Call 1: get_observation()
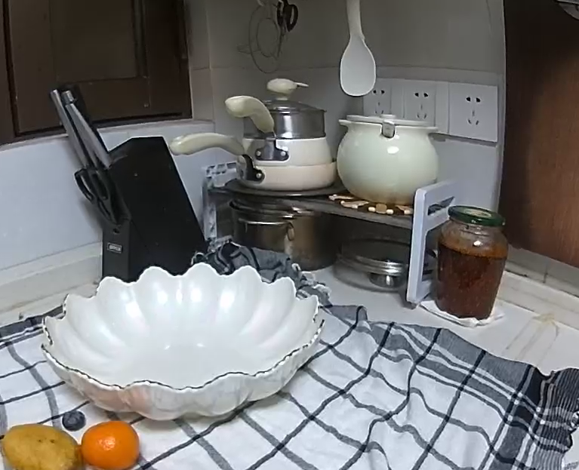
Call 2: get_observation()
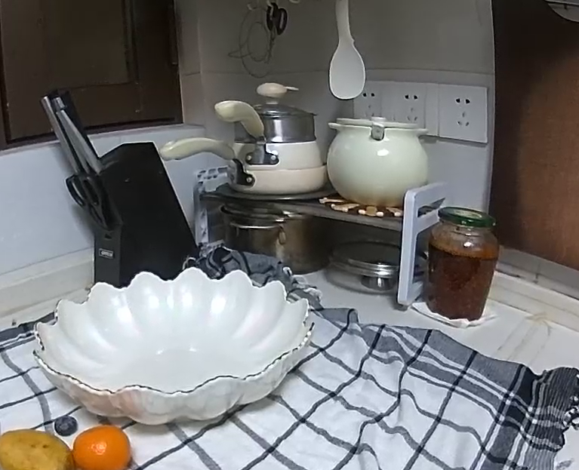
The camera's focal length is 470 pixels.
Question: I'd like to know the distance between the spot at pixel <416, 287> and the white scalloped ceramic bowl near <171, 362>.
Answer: 0.366 meters.

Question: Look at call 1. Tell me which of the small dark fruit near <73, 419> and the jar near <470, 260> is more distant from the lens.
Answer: The jar.

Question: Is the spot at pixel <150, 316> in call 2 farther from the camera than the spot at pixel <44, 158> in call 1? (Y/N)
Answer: N.

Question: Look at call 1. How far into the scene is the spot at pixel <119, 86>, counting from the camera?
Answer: 0.804 meters.

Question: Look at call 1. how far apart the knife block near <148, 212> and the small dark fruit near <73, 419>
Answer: 0.375 meters.

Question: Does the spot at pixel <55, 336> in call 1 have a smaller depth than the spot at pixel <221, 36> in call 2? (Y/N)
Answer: Y.

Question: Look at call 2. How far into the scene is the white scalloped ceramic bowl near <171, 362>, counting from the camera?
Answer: 0.494 meters.

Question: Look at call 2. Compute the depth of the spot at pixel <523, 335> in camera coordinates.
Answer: 0.601 meters.

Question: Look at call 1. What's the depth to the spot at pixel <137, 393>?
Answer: 0.324 meters.

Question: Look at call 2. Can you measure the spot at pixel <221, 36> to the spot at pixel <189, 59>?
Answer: 0.079 meters.

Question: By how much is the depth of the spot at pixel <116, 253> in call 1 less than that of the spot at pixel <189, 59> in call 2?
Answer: 0.196 meters.

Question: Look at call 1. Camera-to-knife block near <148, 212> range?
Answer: 0.677 meters.

